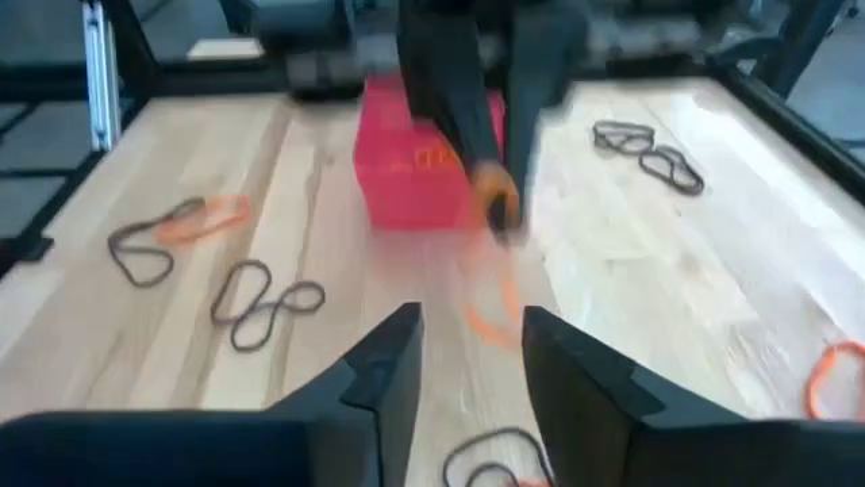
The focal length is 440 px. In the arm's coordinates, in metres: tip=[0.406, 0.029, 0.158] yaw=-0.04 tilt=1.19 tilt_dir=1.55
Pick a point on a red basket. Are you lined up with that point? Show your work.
Red basket: pixel (410, 171)
Where the gripper would land if it went straight down: below the image
Gap right in the image: about -0.035 m
Gap up in the image: about 0.207 m
Image right, in the arm's axes = (cos(yaw), sin(yaw)) = (cos(-0.04), sin(-0.04)) = (0.999, -0.040)
Image up, in the arm's axes = (-sin(yaw), cos(yaw)) = (0.040, 0.999)
Move = gap right * image right + gap up * image up = -0.035 * (0.999, -0.040) + 0.207 * (0.040, 0.999) = (-0.027, 0.208) m
Goal = tip + move = (0.406, 0.029) + (-0.027, 0.208) = (0.379, 0.237) m
Length of the move = sqrt((-0.027)^2 + 0.208^2) = 0.210 m
Lined up (within 0.02 m)? 0.210 >= 0.02, so no
